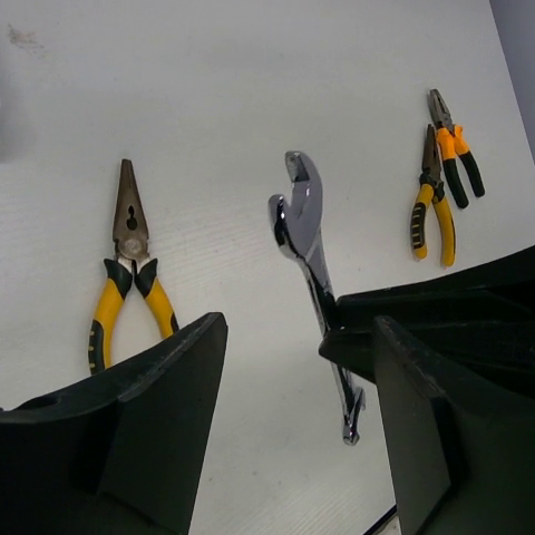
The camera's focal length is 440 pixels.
Query: To reach where the yellow pliers at (133, 264) sits, must the silver wrench at (295, 220) move closer to the camera or farther from the camera?
Result: farther
Query: Is it left or right that the yellow pliers at (133, 264) needs to move in order to be horizontally centred in the image?
Result: right
Query: To get to the silver wrench at (295, 220) in this view, which way must the yellow pliers at (133, 264) slide, left or right?
Result: right
